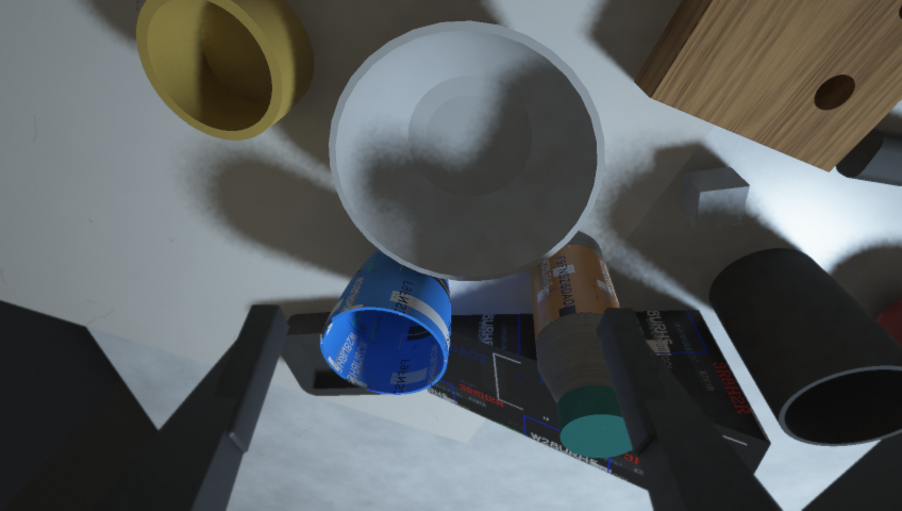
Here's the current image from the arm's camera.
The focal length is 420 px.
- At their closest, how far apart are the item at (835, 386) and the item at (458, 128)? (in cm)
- ~11.1 cm
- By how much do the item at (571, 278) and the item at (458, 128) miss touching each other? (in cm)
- ~1.5 cm
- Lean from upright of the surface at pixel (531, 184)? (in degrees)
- ~48 degrees
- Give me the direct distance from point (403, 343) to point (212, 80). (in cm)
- ~17.4 cm
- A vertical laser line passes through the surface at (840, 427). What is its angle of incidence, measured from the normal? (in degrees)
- ~90 degrees
